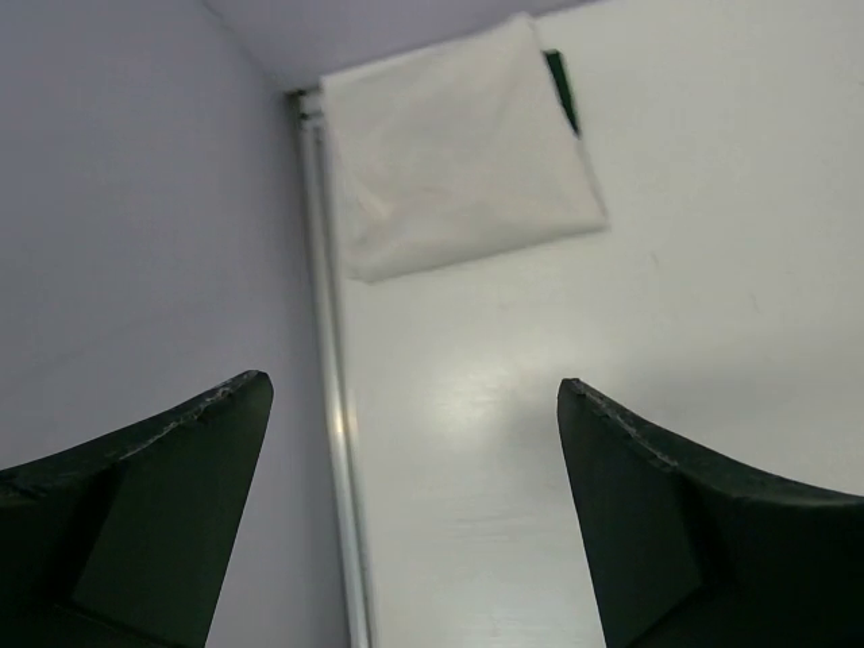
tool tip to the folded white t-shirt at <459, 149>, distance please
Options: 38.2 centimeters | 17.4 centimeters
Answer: 38.2 centimeters
